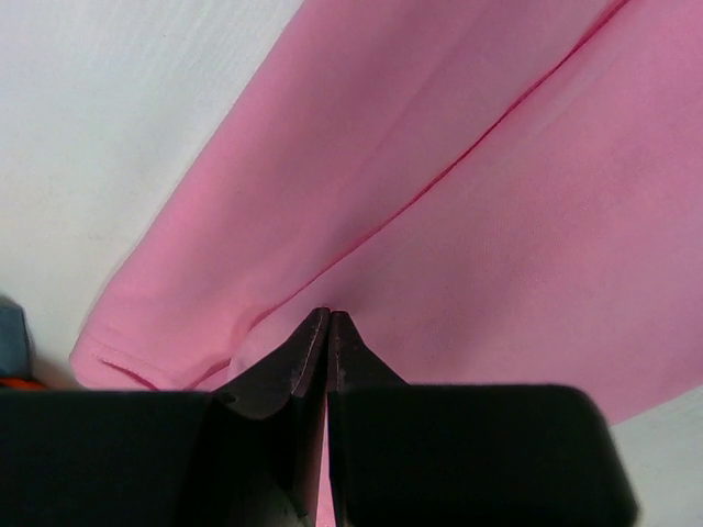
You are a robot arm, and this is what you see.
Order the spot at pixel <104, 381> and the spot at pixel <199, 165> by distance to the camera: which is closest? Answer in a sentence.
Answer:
The nearer one is the spot at pixel <199, 165>.
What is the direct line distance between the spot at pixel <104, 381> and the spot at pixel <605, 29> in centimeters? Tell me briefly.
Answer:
Straight line: 22.5 centimeters.
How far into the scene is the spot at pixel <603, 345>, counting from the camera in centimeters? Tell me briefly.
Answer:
Around 15.5 centimeters.
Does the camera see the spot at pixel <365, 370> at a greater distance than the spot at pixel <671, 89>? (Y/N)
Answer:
N
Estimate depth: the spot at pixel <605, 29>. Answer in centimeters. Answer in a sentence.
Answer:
It's 11.2 centimeters away.
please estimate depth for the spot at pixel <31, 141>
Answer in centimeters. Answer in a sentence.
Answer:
I'd estimate 15.0 centimeters.
